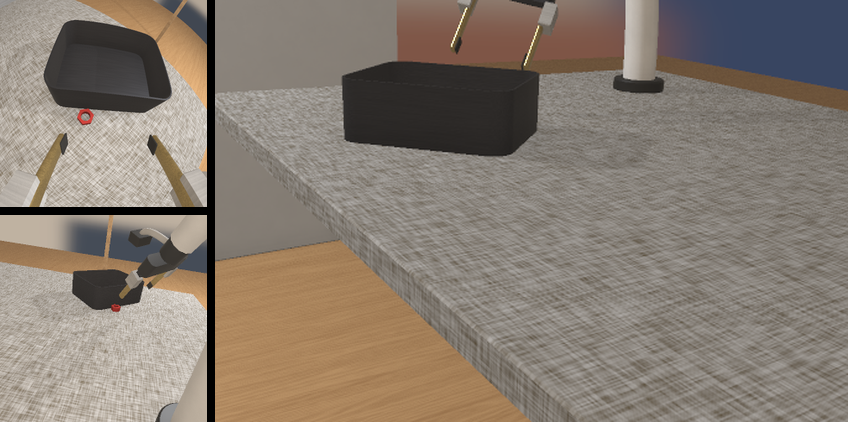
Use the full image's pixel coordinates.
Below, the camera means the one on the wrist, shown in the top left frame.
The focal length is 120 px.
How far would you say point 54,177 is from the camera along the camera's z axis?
15.9 centimetres

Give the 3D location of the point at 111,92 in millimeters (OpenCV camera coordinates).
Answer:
(11, -14, 152)

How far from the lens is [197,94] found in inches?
49.06

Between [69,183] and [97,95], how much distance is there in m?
0.158

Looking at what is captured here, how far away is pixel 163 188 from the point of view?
0.601 ft

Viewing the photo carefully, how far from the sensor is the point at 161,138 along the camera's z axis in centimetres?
22.4

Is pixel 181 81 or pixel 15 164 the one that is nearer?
pixel 15 164

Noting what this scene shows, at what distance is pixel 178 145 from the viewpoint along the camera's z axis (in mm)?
226

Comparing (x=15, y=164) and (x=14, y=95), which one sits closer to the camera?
(x=15, y=164)

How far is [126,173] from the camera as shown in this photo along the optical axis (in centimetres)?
18.6

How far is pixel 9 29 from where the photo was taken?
0.821 feet

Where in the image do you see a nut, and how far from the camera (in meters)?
(85, 112), 0.204 meters

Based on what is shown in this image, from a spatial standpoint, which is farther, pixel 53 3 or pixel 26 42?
pixel 53 3

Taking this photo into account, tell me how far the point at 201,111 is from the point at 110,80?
32.8 centimetres

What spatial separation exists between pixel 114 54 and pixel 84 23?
109 millimetres

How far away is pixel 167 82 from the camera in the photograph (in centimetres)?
18.9

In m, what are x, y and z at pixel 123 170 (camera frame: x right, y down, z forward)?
(0.037, 0.124, 0.187)

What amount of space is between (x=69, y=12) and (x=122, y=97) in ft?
1.312

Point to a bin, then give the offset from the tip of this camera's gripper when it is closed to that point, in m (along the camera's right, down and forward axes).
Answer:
(106, 69), offset (0.001, -0.120, 0.124)
